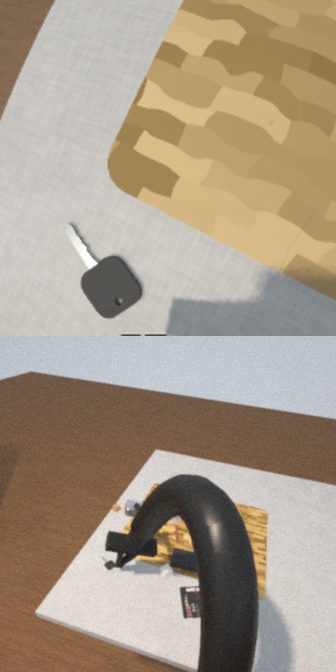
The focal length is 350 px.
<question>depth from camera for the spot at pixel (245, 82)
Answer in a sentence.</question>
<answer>From where the picture was taken, the spot at pixel (245, 82) is about 6.3 in away.</answer>
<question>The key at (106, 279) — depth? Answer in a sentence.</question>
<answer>The range from the camera to the key at (106, 279) is 6.5 in.</answer>
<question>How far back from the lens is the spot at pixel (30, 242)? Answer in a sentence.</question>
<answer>In this image, the depth of the spot at pixel (30, 242) is roughly 7.2 in.</answer>
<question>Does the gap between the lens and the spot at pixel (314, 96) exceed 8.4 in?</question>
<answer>no</answer>
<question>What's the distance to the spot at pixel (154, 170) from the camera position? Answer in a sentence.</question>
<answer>In camera coordinates, the spot at pixel (154, 170) has a depth of 6.6 in.</answer>
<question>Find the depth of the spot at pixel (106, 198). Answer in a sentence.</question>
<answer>The spot at pixel (106, 198) lies at roughly 6.9 in from the camera.</answer>
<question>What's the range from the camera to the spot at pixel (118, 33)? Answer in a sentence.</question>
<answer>In this image, the depth of the spot at pixel (118, 33) is roughly 7.2 in.</answer>
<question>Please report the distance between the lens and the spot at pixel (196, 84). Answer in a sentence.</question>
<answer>From where the picture was taken, the spot at pixel (196, 84) is about 6.6 in away.</answer>
